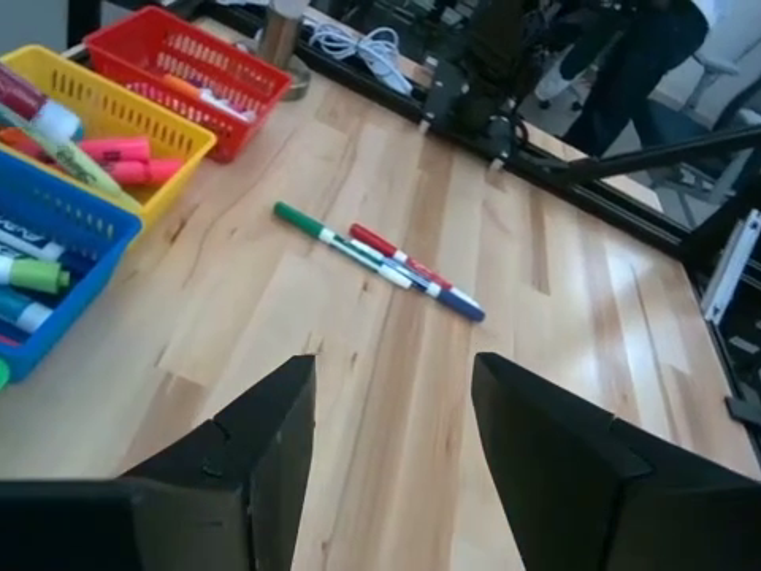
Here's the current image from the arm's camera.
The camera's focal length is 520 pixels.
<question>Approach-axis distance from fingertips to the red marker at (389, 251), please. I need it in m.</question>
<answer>Roughly 0.352 meters.</answer>
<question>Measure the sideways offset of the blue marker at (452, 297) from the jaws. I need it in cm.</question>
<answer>7.8 centimeters to the right.</answer>
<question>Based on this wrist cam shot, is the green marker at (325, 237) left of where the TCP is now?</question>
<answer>Yes.</answer>
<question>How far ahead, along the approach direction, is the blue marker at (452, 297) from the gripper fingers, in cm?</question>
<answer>Roughly 33.0 centimeters.</answer>
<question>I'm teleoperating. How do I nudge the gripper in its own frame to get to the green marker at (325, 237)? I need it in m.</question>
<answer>0.034 meters to the left / 0.054 meters down / 0.341 meters forward.</answer>
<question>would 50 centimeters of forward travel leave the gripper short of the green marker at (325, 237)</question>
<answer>No.</answer>
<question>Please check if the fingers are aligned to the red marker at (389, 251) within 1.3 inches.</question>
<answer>No.</answer>
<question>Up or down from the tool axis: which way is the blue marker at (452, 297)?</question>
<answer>Down.</answer>
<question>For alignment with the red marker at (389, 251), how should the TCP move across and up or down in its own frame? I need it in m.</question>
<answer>0.022 meters to the right / 0.070 meters down.</answer>
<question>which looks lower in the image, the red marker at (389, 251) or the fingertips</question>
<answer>The fingertips.</answer>
